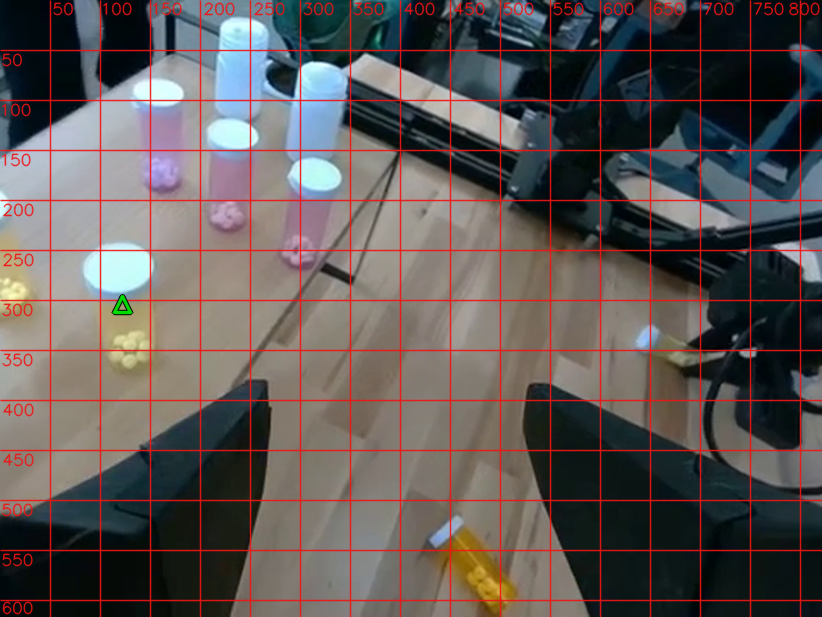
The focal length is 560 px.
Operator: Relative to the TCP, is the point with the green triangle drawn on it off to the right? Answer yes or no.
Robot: No.
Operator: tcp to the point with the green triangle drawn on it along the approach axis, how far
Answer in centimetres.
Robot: 11.3 cm.
